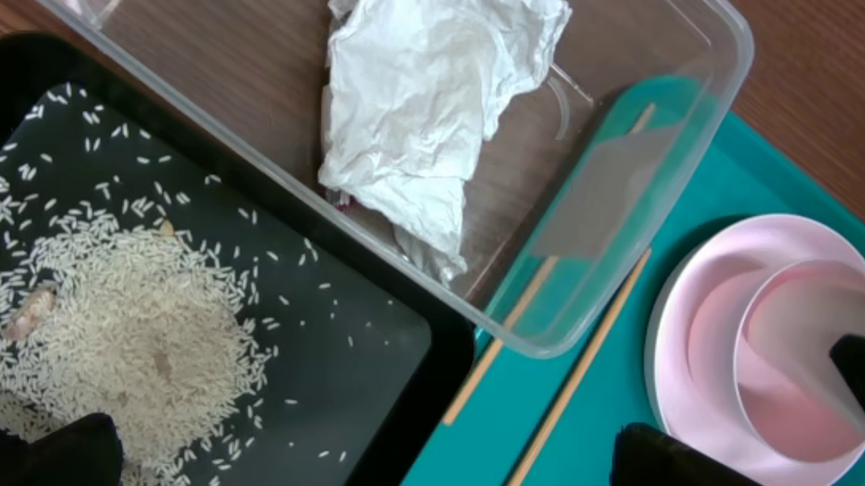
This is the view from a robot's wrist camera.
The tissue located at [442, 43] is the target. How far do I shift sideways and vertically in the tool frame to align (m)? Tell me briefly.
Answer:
It's 0.035 m right and 0.057 m up.
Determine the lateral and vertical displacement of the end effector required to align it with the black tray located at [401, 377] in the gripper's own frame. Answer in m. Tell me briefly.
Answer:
Move 0.017 m right and 0.118 m down.
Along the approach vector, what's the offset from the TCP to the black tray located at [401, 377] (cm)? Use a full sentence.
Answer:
Ignoring sideways offset, the black tray located at [401, 377] is ahead of the fingertips along the gripper's pointing direction by 16.7 cm.
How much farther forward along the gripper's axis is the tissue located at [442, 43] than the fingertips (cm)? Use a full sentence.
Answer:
Along where the gripper points, the separation between its tips and the tissue located at [442, 43] is 20.7 cm.
